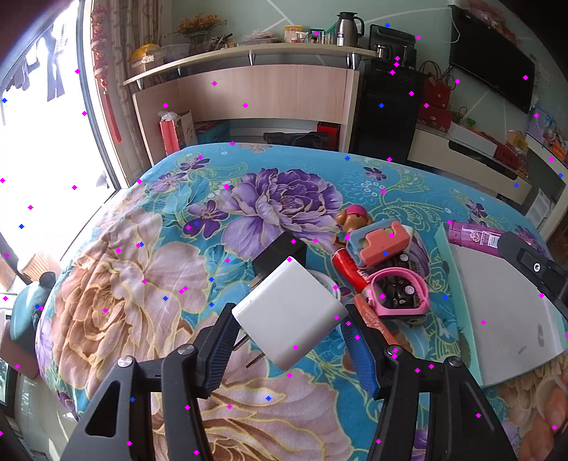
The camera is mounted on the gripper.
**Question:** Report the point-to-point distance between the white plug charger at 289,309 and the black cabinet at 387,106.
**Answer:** 1311 millimetres

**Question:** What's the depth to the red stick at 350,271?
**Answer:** 222 millimetres

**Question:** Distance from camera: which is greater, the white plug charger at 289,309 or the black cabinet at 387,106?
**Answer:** the black cabinet

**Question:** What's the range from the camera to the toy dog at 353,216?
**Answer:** 253 millimetres

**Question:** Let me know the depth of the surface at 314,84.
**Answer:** 1064 millimetres

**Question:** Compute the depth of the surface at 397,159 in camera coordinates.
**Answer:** 1161 millimetres

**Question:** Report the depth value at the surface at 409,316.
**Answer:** 173 millimetres

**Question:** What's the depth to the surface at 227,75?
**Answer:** 1065 millimetres

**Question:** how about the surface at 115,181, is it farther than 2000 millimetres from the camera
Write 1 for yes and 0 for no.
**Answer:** 0

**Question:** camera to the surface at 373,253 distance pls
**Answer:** 206 millimetres

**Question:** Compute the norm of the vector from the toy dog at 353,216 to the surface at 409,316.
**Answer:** 133 millimetres

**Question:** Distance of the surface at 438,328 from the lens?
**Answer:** 188 millimetres

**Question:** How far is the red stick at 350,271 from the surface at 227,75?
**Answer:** 1533 millimetres

